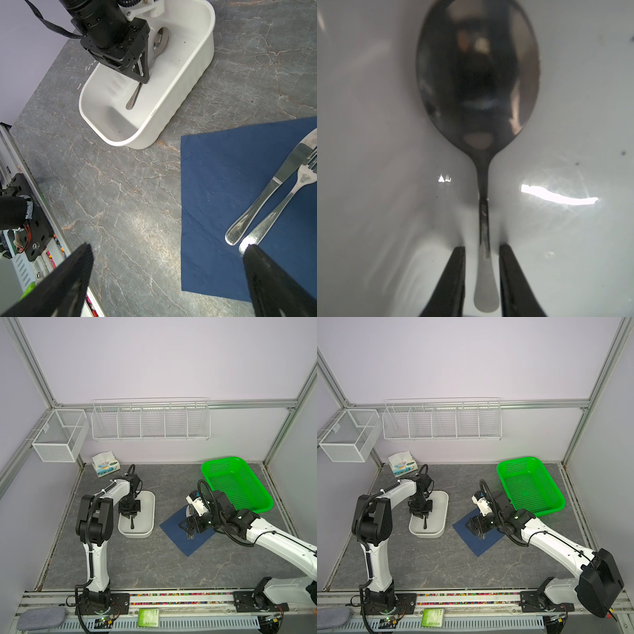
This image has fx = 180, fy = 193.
(1) How far off is the knife seen at (279, 181) from the hand's fingertips? Report lengths in metres. Answer in a sentence.
Solution: The Euclidean distance from the gripper fingertips to the knife seen at (279, 181) is 0.193 m.
(2) Relative to the gripper, is the navy paper napkin seen at (227, 192) on the left?
Solution: No.
(3) Which side would I find the fork seen at (301, 181) on relative to my fingers, left or right? Answer in a sentence.
Solution: The side of the gripper that the fork seen at (301, 181) is on is the right.
(4) Robot self-check: advance 0.23 m in gripper direction; still short of the fork seen at (301, 181)?
Solution: No.
(5) Along the tool's pointing axis, how far past the tip is the navy paper napkin seen at (227, 192)? Report lengths in metres. Answer in a sentence.
Solution: The navy paper napkin seen at (227, 192) lies ahead of the gripper tips, along the gripper axis, by 0.133 m.
